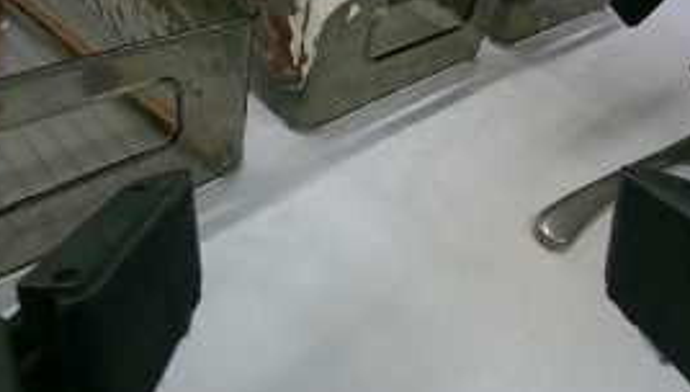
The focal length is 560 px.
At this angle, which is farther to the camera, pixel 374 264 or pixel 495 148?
pixel 495 148

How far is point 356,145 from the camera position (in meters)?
0.27

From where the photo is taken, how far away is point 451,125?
0.30 meters

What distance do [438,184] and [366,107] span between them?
2.42 inches

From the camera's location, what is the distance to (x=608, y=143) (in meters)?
0.31

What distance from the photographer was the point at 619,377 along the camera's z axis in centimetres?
20.9

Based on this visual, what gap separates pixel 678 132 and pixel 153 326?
0.35 metres

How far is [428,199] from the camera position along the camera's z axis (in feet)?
0.84

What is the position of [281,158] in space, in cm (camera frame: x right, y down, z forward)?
(-2.9, -1.7, 25.8)

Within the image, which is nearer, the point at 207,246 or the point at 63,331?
the point at 63,331

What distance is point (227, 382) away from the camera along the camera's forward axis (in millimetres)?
184

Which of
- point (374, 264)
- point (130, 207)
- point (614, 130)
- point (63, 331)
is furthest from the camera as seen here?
point (614, 130)

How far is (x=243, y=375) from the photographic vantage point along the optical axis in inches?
7.34

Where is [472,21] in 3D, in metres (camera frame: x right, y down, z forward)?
(0.074, -0.100, 0.315)

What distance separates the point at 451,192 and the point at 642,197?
17.5 cm

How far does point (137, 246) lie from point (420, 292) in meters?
0.16

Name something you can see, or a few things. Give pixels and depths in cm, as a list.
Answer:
- knife (590, 207): 26.7 cm

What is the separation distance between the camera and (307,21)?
229 mm
